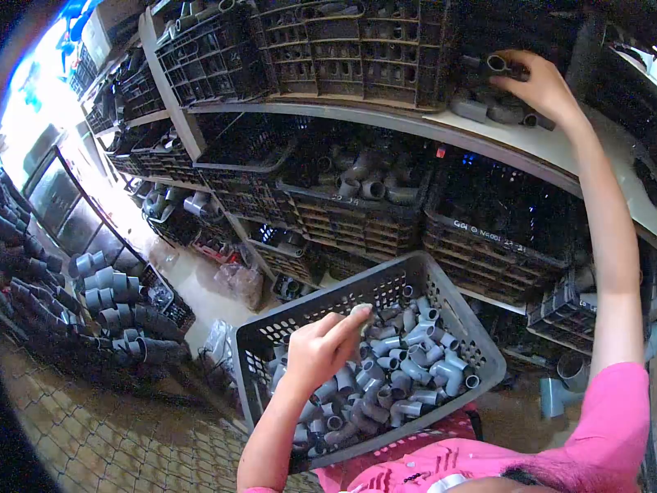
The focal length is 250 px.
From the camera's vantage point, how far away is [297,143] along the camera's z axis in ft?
2.01

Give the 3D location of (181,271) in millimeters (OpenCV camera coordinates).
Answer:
(-1024, 161, 1524)

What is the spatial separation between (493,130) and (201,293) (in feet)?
5.29

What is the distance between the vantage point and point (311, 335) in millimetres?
315

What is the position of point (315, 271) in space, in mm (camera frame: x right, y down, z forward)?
(-52, 96, 986)

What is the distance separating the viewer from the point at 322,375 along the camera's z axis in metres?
0.30

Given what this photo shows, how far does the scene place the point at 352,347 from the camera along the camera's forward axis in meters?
0.32

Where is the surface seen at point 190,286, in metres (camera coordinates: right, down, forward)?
(-0.912, 0.247, 1.463)

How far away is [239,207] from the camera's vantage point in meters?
0.72

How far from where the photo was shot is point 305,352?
298mm

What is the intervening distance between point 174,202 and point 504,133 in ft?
3.93

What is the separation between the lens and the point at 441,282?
1.507 ft

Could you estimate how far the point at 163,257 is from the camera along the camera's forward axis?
1.56 meters

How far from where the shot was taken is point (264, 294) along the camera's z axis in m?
1.23
